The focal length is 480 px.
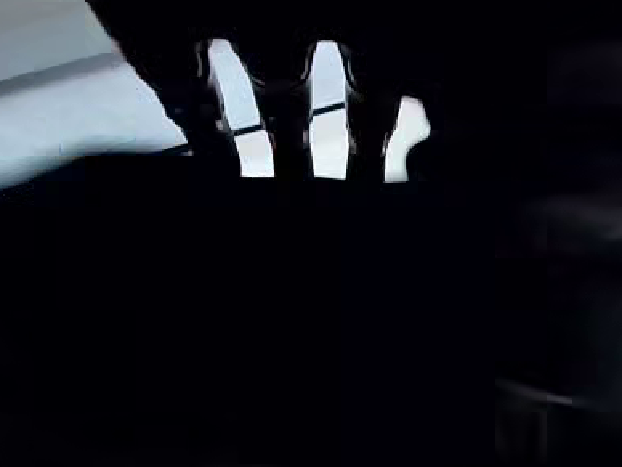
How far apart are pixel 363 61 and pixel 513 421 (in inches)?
2.21

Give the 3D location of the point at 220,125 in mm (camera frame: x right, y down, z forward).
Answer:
(-20, -24, 117)

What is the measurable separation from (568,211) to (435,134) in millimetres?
21

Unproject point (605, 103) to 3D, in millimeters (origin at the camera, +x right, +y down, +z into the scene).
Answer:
(33, -14, 54)

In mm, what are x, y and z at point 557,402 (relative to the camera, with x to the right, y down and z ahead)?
(38, 26, 69)

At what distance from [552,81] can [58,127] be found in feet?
2.02

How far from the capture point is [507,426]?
6.9cm

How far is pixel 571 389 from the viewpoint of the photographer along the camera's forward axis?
0.07m

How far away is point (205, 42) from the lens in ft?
0.28

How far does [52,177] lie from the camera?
119mm

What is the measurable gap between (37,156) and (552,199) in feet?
2.13

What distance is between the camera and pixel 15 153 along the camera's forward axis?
598 millimetres

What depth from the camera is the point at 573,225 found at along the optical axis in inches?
2.39

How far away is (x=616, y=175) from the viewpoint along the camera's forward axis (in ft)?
0.20

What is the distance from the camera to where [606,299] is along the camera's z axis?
0.07 meters

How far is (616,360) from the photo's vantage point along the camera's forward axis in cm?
6.7
